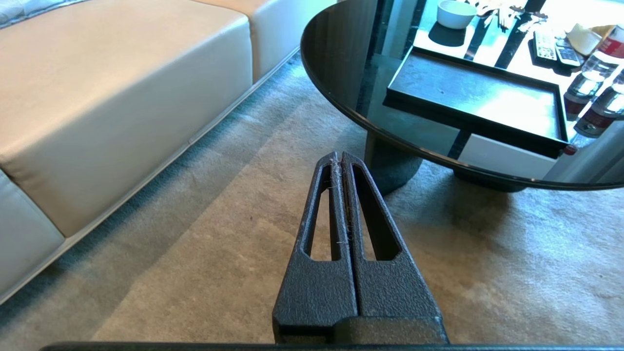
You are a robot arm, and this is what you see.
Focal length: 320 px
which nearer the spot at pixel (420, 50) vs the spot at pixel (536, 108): the spot at pixel (536, 108)
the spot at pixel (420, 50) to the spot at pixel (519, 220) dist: 647 millimeters
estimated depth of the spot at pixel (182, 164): 1131 millimeters
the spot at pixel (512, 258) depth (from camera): 945 millimeters
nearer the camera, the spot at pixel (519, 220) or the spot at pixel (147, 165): the spot at pixel (147, 165)
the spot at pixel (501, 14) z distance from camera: 1082 millimeters
